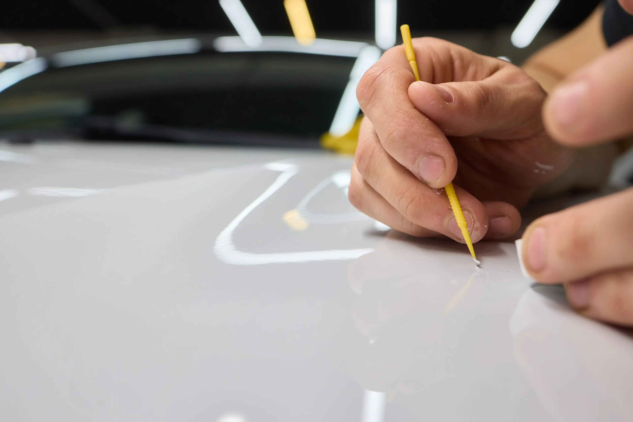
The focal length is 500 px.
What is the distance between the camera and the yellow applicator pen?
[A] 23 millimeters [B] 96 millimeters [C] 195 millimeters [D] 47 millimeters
C
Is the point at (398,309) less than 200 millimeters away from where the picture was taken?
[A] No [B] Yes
B
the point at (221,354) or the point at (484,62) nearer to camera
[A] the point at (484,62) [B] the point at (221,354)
B
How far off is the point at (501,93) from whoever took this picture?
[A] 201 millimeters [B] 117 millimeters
A
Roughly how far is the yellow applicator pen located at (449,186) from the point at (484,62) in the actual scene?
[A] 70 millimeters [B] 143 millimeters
A
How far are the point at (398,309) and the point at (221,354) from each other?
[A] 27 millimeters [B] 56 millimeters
B
